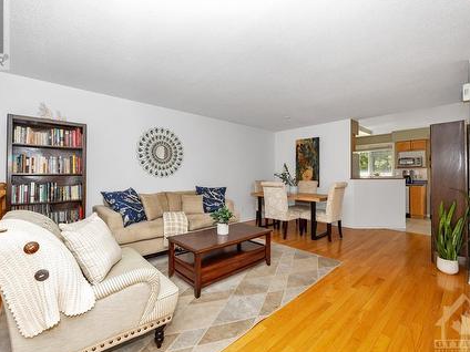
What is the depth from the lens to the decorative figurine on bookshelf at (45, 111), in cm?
290.6
